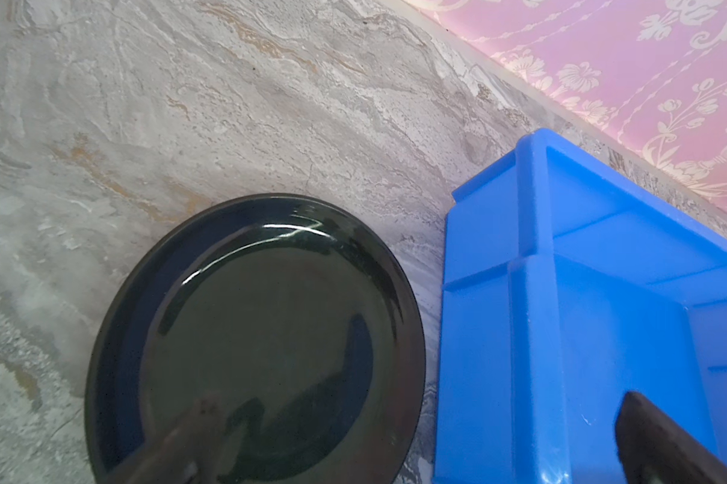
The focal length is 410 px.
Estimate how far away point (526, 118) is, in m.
0.410
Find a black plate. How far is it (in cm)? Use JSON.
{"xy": [259, 317], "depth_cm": 19.9}
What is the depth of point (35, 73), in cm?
18.5
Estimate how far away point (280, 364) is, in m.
0.198
